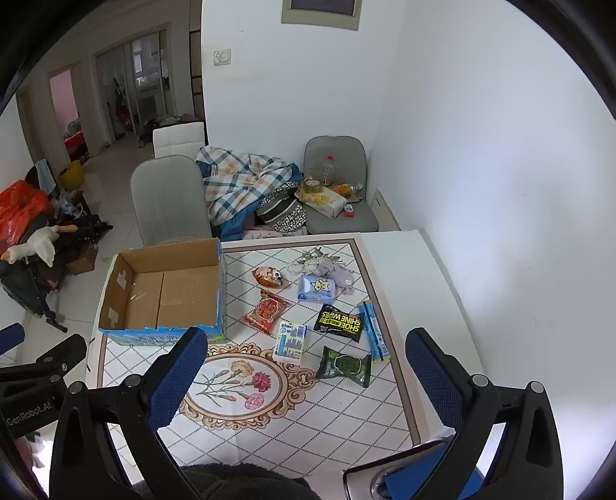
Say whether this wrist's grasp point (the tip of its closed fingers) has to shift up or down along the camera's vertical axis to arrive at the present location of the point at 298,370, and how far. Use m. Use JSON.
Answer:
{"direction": "down", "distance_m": 0.207}

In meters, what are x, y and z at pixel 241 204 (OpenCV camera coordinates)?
(-0.302, -0.268, 1.080)

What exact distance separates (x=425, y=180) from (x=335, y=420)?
842 mm

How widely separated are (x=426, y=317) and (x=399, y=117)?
0.862m

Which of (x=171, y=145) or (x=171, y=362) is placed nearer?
(x=171, y=362)

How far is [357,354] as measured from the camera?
518 mm

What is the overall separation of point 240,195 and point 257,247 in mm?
501

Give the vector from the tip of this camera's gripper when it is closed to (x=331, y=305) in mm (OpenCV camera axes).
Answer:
(64, 77, 461)

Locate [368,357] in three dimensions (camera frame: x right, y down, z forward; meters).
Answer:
(0.140, 0.216, 0.481)

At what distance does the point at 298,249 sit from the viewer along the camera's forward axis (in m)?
0.708

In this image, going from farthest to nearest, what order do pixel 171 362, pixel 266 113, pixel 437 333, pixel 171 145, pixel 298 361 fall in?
pixel 171 145, pixel 266 113, pixel 437 333, pixel 298 361, pixel 171 362

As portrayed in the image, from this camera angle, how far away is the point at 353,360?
0.465 meters

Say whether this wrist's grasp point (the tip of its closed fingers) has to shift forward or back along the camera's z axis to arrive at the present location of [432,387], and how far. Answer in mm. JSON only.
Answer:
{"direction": "back", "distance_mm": 51}

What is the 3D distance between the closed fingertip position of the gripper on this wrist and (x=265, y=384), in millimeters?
412

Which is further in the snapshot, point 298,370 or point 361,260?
point 361,260

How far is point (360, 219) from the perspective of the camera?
1233mm

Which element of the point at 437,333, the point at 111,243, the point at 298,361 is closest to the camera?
the point at 298,361

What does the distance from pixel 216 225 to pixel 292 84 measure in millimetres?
804

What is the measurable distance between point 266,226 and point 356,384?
0.961 metres

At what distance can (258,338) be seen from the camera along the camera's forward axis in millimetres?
525

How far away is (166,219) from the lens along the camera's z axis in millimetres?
955

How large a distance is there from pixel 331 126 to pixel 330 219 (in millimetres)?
512

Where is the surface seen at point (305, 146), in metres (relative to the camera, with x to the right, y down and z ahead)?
(0.000, -0.630, 1.206)

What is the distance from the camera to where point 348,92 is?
0.965m

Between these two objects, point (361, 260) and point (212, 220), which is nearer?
point (361, 260)

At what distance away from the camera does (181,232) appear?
1014 millimetres

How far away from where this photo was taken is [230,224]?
110.1 cm
